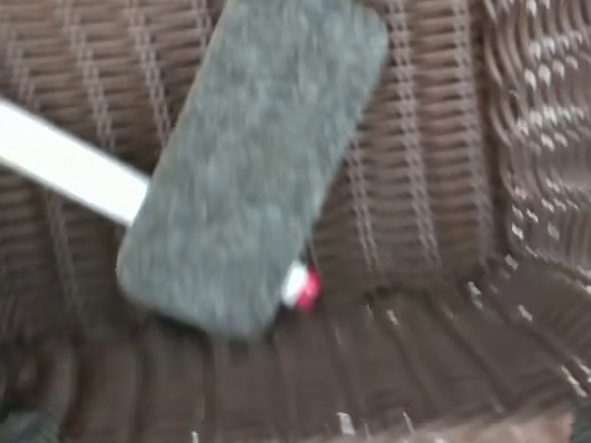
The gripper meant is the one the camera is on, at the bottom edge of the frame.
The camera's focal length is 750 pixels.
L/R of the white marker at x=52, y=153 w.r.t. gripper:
left
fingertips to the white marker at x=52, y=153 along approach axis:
12.3 centimetres
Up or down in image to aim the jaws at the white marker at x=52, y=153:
up
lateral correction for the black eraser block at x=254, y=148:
left 1.4 centimetres
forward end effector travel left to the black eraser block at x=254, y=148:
11.7 centimetres
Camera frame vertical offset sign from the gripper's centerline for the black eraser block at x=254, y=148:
up
